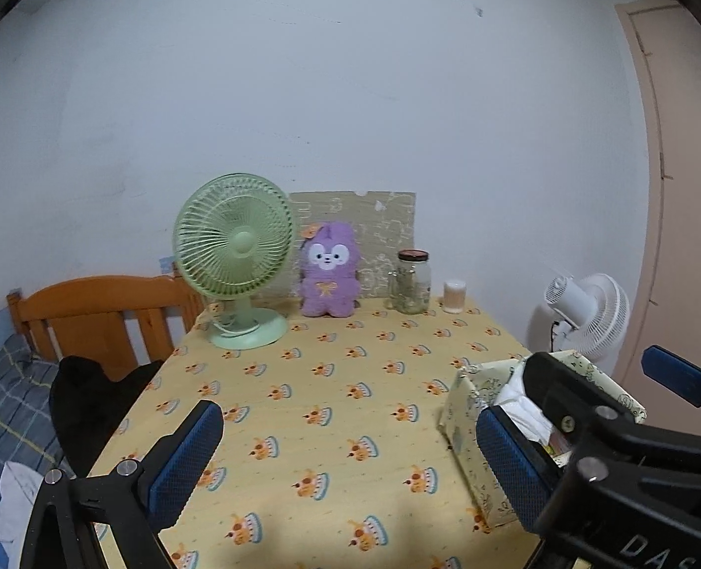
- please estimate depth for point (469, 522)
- 20.8 centimeters from the camera.
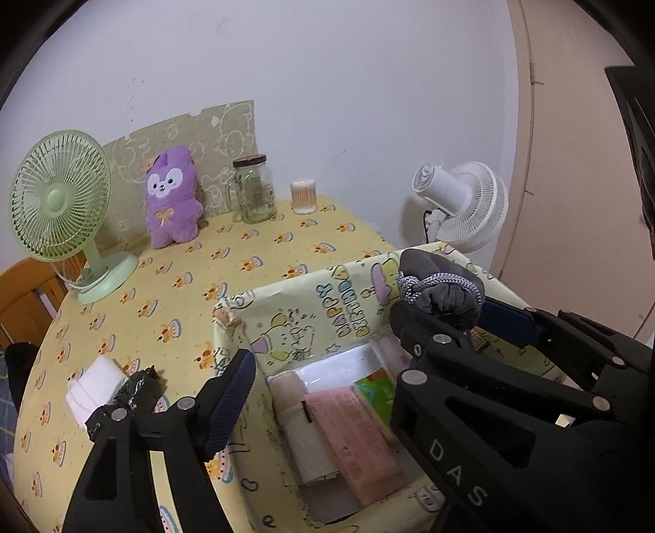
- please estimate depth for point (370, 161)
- 64.6 centimeters from the camera.
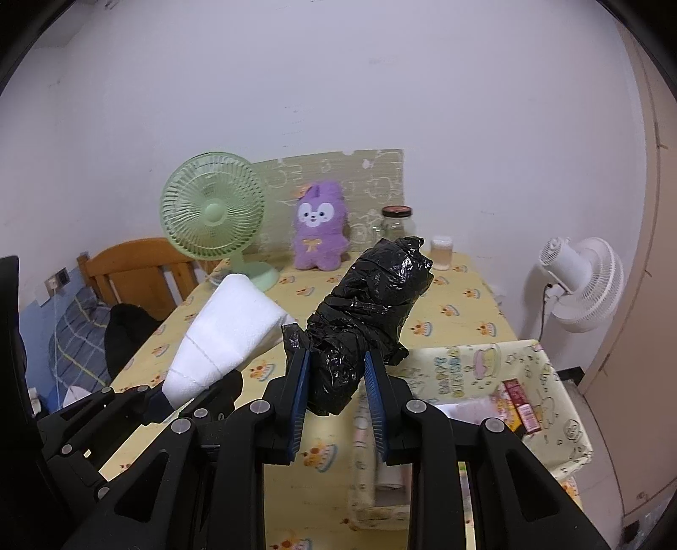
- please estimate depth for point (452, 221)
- 64.3 centimeters from the camera.
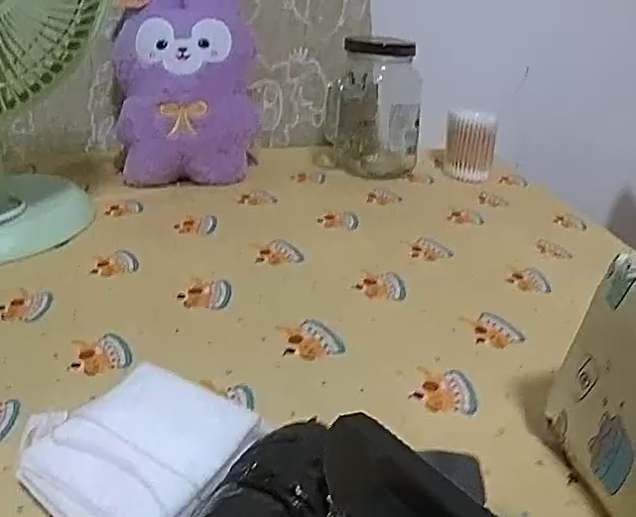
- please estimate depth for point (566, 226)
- 55.1 centimeters from the camera.
